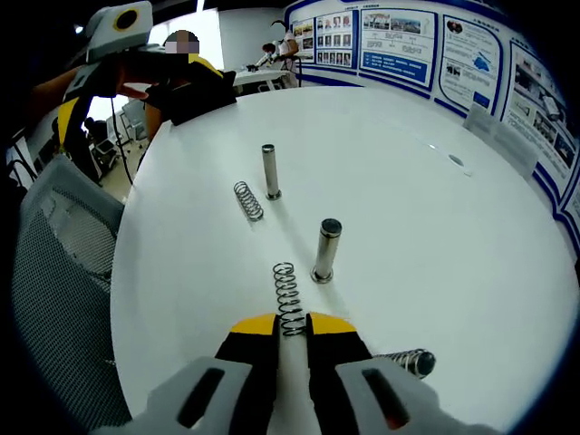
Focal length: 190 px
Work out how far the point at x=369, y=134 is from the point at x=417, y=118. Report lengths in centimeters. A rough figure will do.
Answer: I get 34 cm.
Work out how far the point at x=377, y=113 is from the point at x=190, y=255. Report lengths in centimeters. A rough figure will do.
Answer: I get 54 cm.
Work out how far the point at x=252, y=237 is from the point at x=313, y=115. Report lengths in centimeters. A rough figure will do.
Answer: I get 35 cm.
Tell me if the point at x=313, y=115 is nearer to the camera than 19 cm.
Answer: no
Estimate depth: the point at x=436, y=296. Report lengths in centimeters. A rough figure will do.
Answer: 12 cm, roughly.
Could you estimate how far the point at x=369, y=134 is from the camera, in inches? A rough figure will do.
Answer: I'd say 12 in.
